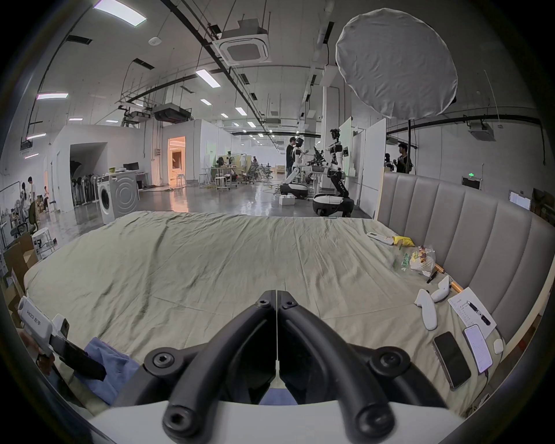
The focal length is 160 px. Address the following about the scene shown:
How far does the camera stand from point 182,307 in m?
0.320

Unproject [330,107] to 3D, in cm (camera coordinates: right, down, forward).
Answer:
(195.6, -423.3, 490.4)

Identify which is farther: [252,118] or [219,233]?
[252,118]

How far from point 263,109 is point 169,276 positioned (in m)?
8.428

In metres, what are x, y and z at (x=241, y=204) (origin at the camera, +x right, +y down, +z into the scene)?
(-0.820, -0.399, 3.662)

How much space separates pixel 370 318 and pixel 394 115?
4.202 ft

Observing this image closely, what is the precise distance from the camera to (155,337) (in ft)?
0.721

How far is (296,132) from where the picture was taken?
6.773m

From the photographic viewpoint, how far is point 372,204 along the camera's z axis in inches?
103.47

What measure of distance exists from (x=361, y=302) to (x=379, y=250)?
35.2cm

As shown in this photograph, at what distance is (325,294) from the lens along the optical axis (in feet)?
1.333

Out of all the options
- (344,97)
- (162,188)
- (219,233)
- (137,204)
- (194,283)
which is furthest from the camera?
(162,188)

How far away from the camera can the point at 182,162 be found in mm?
6343

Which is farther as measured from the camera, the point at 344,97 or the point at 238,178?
the point at 238,178

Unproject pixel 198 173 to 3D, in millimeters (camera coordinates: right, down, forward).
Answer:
(-3477, -2102, 6436)

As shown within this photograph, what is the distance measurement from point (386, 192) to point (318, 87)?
6.732m

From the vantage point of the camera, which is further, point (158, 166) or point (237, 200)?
point (158, 166)

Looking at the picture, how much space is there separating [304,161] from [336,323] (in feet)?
13.557

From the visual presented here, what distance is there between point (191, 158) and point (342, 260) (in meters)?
7.579

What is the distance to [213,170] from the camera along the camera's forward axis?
20.870 ft

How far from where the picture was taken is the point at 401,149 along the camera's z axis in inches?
118.24

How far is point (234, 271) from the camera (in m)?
0.486

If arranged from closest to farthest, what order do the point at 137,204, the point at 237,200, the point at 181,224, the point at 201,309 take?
1. the point at 201,309
2. the point at 181,224
3. the point at 137,204
4. the point at 237,200
